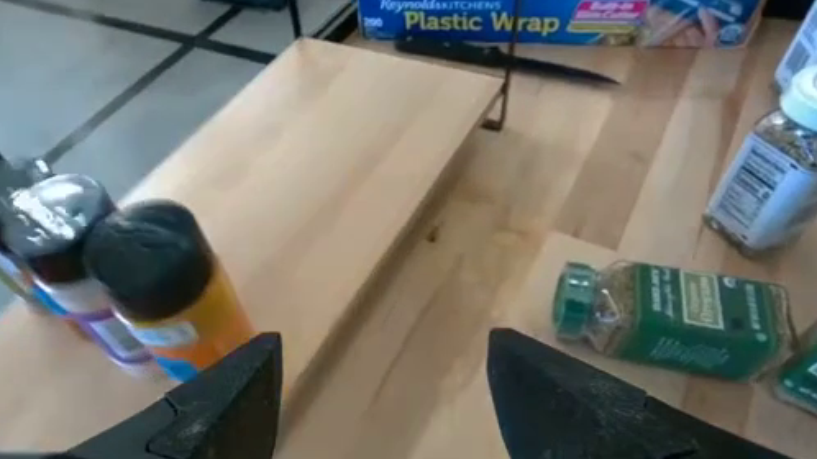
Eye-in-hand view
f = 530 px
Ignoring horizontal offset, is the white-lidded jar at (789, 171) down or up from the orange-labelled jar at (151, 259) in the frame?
up
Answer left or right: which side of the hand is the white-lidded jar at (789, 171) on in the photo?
right
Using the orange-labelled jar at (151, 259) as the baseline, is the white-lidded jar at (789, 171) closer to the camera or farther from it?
farther
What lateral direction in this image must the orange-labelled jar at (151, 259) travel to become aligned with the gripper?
right
